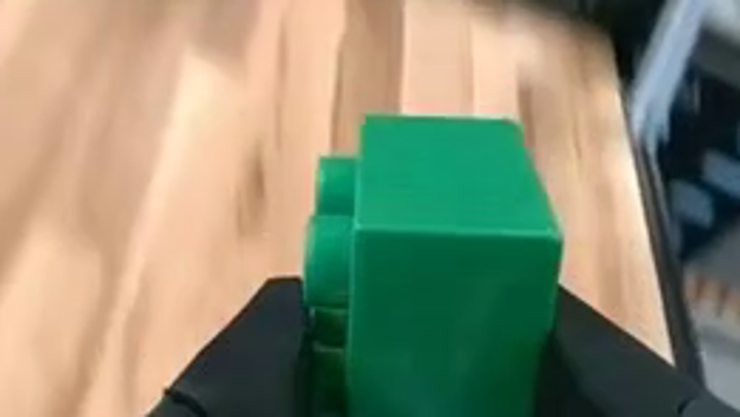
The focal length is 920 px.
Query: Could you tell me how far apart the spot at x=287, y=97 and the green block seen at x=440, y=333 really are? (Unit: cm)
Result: 43.5 cm or so.
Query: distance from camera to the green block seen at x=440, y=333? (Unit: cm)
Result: About 9.0 cm.
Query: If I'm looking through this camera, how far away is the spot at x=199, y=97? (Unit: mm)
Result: Roughly 482 mm.
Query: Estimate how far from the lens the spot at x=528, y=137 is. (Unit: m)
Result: Looks like 0.601 m.
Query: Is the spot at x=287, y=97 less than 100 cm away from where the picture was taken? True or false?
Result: True.
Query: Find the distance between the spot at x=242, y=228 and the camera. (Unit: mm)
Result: 445 mm from the camera.
